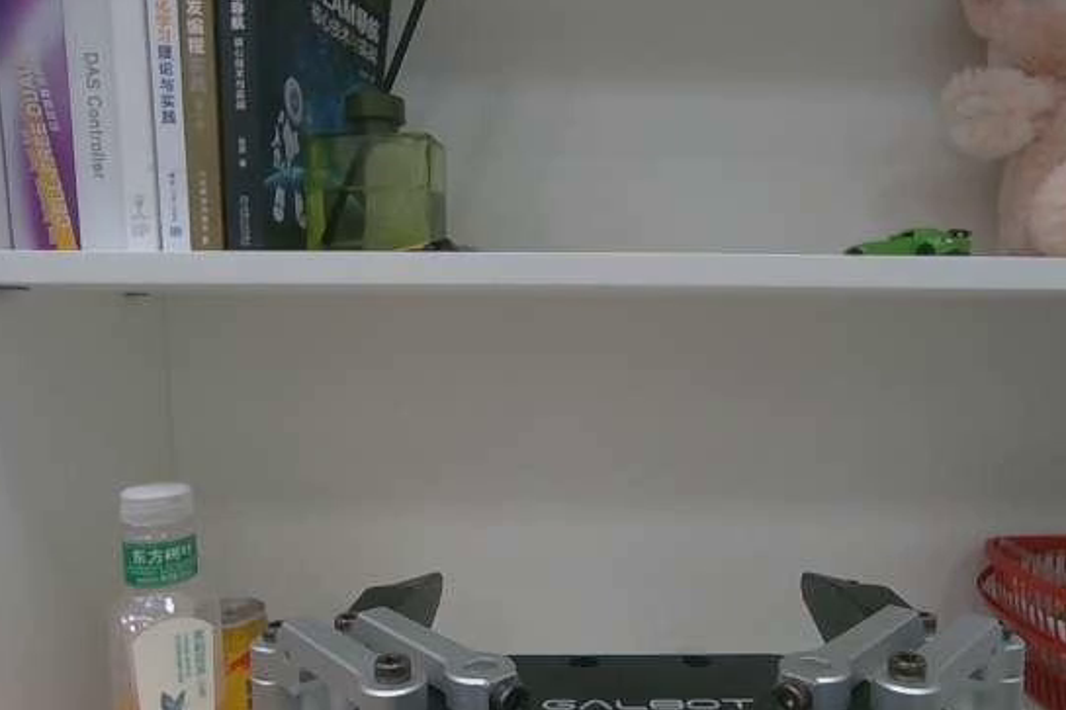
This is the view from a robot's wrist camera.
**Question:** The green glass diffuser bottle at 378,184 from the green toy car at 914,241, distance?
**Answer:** Approx. 14.3 inches

